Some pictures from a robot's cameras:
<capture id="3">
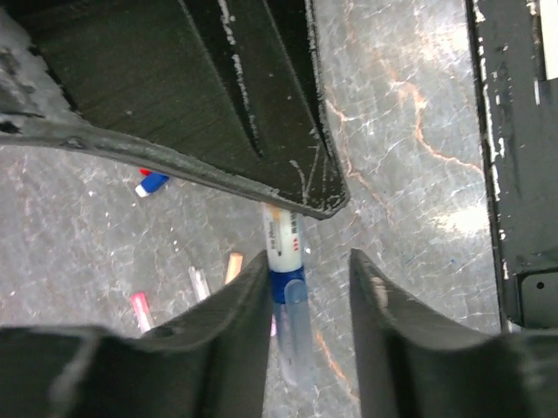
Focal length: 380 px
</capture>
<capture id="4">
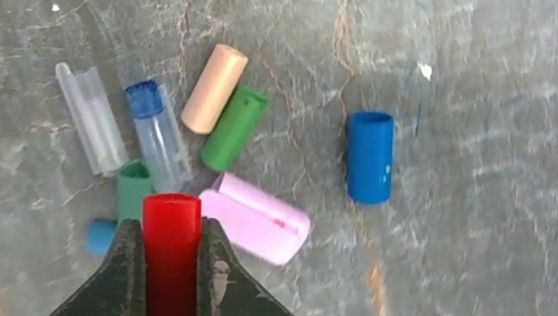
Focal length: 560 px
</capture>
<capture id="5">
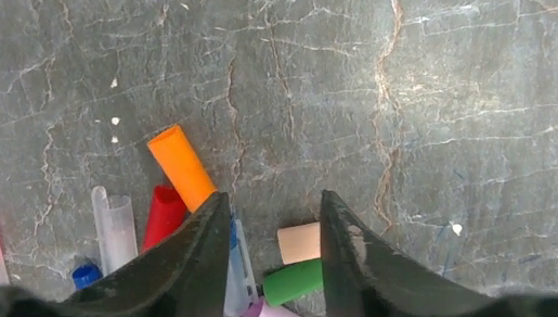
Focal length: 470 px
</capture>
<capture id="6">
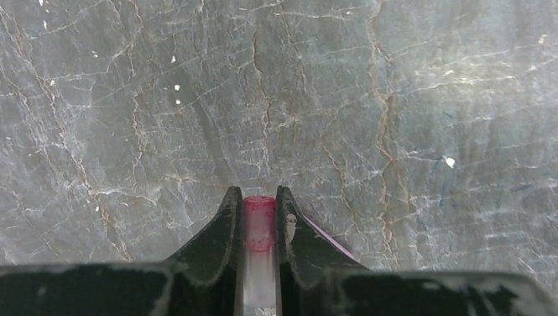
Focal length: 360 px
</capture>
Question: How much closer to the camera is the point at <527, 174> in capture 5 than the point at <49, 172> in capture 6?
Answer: 0.047m

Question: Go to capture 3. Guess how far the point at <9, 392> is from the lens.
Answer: 0.034m

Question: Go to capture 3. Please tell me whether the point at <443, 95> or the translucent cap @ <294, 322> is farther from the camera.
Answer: the point at <443, 95>

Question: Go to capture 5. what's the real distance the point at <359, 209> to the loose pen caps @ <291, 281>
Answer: 0.039m

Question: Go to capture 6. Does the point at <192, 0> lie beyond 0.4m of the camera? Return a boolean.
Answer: false

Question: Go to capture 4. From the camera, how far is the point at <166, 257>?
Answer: 0.116m

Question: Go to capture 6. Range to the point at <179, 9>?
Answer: 0.157m

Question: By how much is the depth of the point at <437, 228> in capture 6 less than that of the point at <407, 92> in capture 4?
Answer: 0.028m

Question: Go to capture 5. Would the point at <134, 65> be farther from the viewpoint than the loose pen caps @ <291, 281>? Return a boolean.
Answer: false

